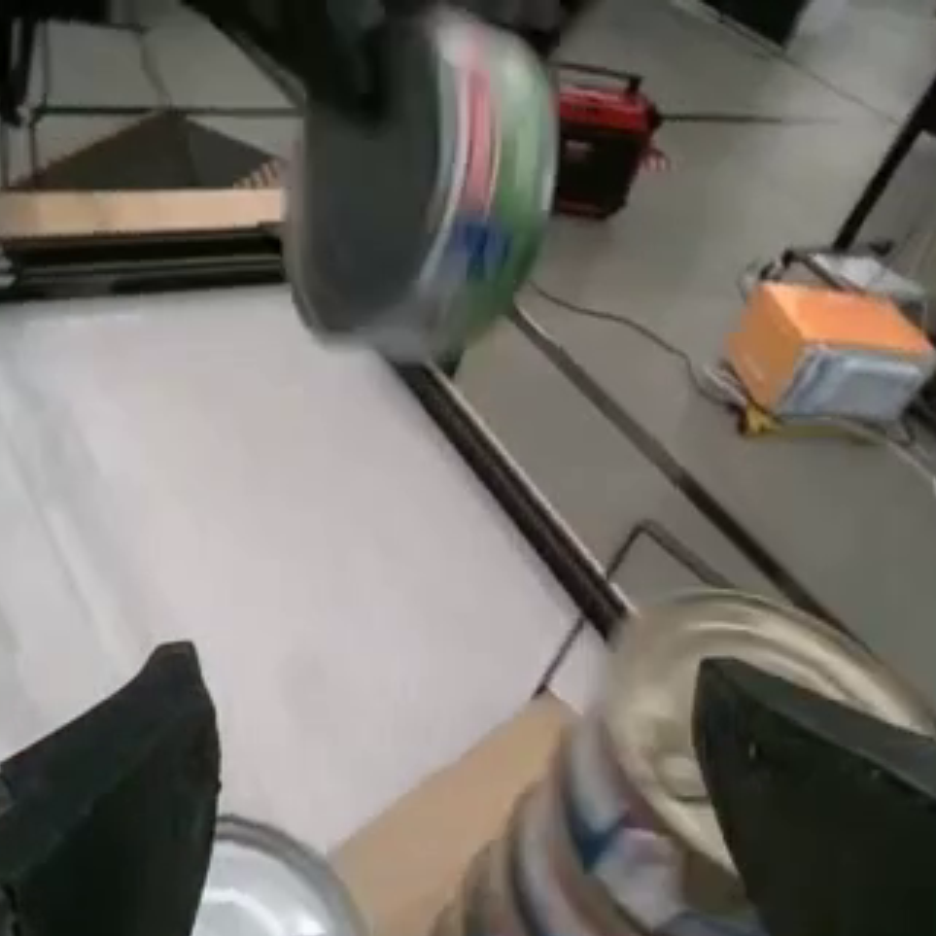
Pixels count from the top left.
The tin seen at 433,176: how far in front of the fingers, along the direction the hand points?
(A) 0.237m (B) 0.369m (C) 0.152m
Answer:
C
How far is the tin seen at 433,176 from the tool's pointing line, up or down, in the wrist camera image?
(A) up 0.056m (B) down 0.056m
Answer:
A
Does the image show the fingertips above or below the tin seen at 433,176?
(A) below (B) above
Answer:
A
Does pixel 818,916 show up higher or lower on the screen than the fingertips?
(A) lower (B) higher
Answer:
A
